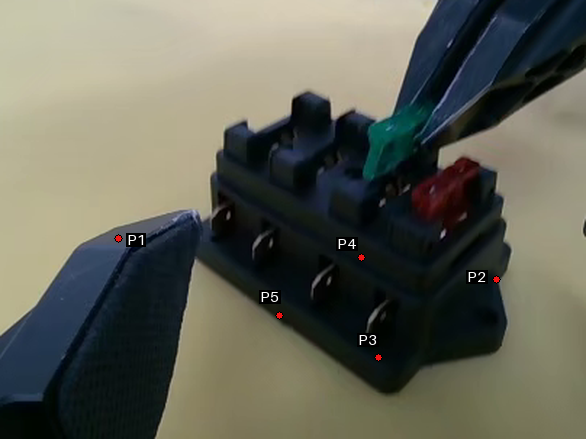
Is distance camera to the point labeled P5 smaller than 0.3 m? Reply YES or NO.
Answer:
YES
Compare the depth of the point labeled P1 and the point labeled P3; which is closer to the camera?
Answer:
The point labeled P1
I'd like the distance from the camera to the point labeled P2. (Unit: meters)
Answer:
0.134 m
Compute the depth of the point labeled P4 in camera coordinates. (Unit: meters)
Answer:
0.122 m
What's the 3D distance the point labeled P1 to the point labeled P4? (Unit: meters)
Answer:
0.056 m
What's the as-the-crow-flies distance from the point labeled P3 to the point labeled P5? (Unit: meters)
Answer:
0.027 m
